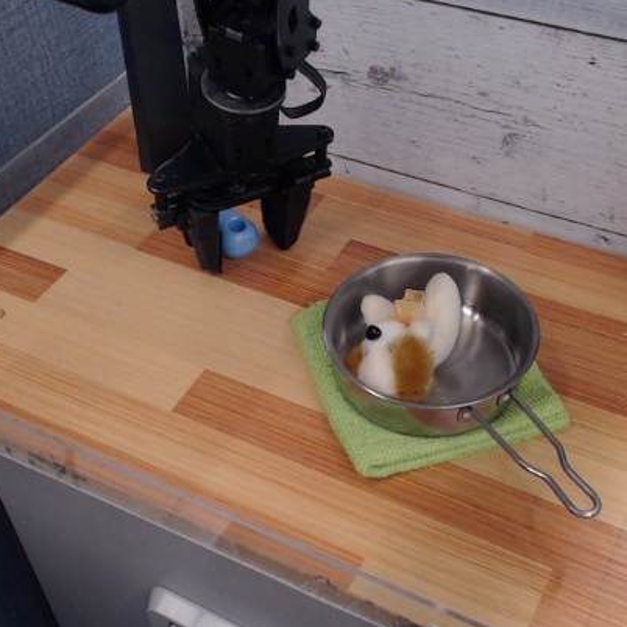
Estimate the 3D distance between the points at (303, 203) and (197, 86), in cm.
8.5
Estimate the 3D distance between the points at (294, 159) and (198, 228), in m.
0.063
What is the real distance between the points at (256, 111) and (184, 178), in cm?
5.5
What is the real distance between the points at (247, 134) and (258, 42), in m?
0.054
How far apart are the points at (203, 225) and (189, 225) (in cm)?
0.8
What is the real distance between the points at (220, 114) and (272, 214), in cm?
9.3
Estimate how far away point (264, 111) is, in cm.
43.8
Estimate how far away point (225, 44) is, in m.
0.420
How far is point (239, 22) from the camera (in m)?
0.417
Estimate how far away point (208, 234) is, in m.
0.488
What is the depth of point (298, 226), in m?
0.522
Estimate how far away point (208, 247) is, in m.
0.496
